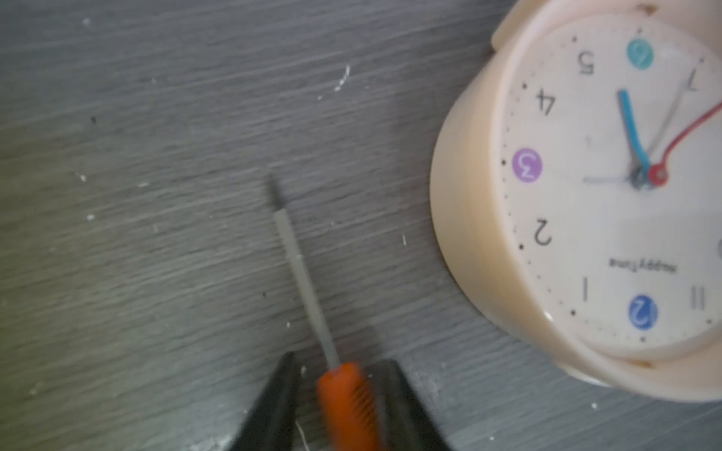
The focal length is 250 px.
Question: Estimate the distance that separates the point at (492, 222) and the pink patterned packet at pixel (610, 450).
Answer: No pink patterned packet visible.

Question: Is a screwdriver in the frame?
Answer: Yes.

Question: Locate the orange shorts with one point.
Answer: Orange shorts not visible.

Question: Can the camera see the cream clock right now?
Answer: Yes.

